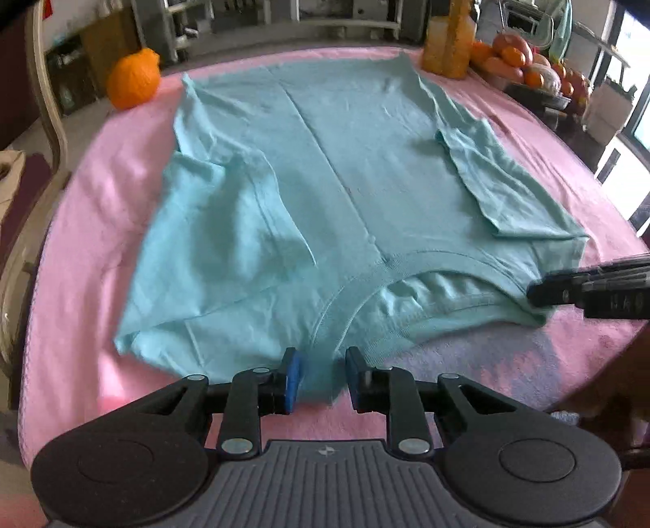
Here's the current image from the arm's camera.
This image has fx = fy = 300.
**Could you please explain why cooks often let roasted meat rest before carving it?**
Resting helps the meat keep more of its juices when it is cut.

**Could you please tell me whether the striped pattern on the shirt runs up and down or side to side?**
The shirt isn't striped; it is a plain color.

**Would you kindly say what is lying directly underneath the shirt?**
A pink cloth

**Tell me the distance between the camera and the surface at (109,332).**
The surface at (109,332) sits about 16.9 cm away.

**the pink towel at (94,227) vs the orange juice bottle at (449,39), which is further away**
The orange juice bottle, by depth.

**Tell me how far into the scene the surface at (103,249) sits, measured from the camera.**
About 20.7 cm from the camera.

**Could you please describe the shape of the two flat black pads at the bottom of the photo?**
Round, like discs

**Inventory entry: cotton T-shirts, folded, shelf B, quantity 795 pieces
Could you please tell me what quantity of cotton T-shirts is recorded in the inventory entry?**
795 pieces

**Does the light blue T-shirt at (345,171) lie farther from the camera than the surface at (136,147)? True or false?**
false

